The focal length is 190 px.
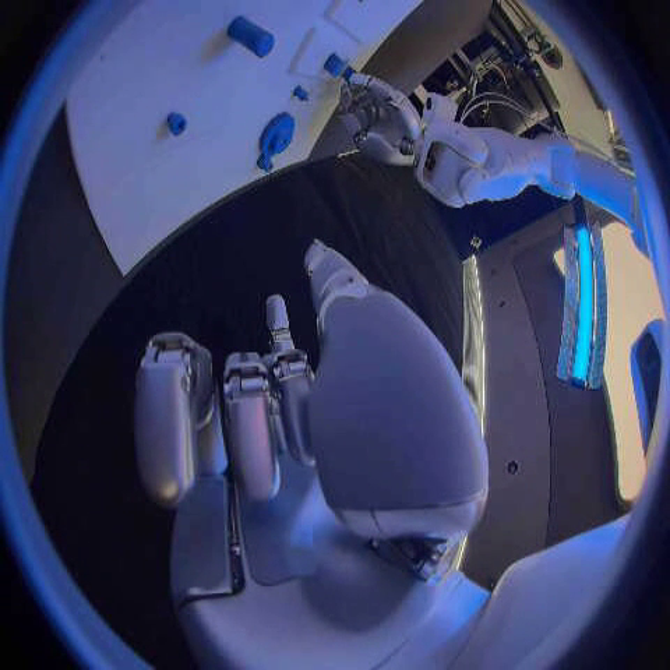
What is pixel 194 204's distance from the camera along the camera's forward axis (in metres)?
0.182

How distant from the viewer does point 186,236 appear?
20.4 centimetres

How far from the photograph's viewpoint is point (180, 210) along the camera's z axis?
0.545ft

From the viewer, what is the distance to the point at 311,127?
0.850ft

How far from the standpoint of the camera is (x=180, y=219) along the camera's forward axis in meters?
0.177

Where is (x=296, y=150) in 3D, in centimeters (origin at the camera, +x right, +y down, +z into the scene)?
(-6.4, -28.1, 28.7)

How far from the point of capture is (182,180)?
0.451 feet

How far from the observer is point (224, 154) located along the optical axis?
0.163m

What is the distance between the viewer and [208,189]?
0.186m

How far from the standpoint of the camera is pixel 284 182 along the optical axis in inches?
12.69
